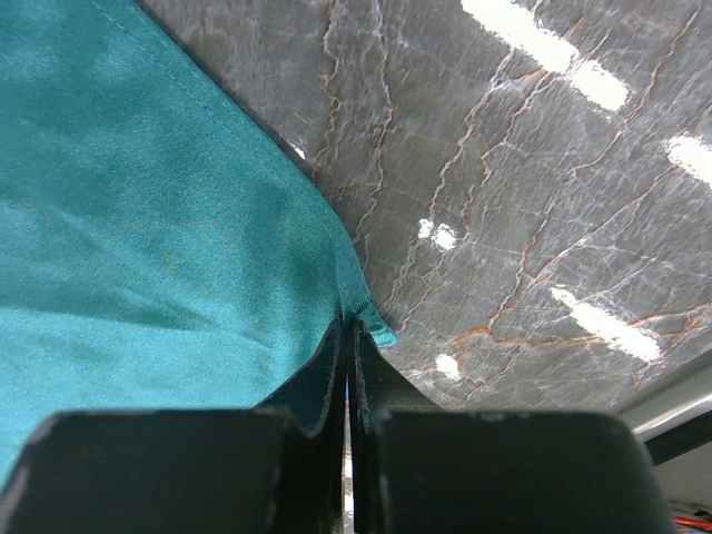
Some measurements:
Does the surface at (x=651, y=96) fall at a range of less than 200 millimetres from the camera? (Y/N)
Y.
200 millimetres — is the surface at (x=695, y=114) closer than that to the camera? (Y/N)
Y.
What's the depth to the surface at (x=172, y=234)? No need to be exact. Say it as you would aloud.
One hundred thirty-four millimetres.
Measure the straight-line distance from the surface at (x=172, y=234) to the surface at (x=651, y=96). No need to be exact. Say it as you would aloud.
One hundred thirty-four millimetres.
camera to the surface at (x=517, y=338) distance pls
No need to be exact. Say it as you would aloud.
One hundred fifty-five millimetres.
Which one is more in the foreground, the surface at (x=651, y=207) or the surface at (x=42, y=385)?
The surface at (x=651, y=207).
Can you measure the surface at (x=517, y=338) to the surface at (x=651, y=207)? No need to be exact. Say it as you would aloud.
Sixty millimetres.
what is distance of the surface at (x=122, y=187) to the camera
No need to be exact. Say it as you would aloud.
One hundred twenty-five millimetres.
